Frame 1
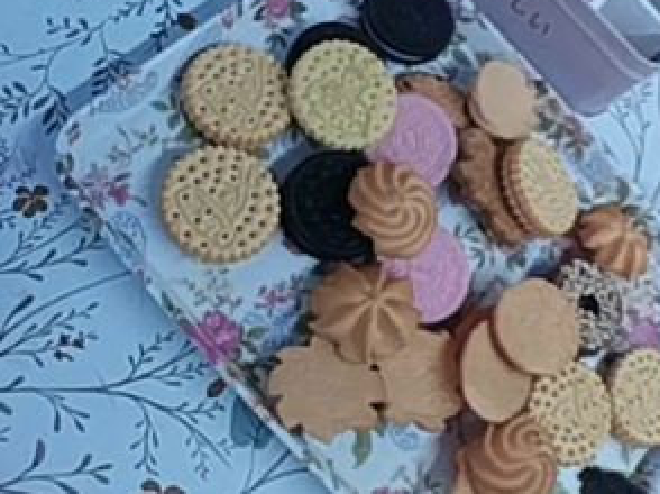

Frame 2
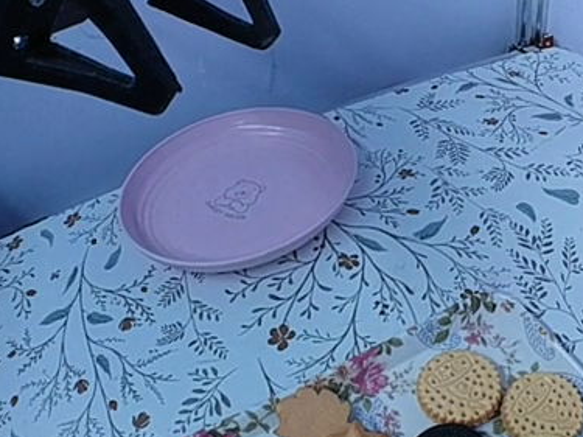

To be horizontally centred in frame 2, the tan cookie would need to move left.
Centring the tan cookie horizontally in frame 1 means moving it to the right.
